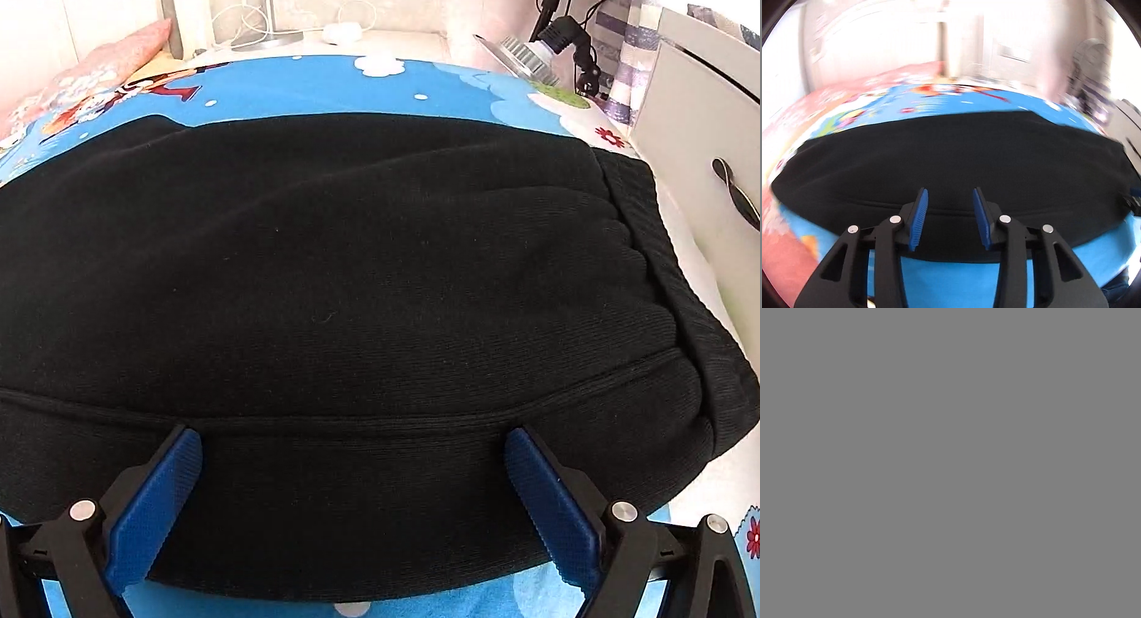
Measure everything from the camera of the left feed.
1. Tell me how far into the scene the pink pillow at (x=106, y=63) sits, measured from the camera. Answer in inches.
19.0 in
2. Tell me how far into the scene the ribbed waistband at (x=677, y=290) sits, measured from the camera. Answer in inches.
5.5 in
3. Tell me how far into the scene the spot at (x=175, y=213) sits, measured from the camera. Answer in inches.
6.7 in
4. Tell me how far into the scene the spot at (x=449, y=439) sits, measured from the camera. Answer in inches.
4.4 in
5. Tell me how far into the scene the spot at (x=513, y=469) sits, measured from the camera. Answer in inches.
4.0 in
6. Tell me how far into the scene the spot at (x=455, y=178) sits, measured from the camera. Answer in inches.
6.6 in
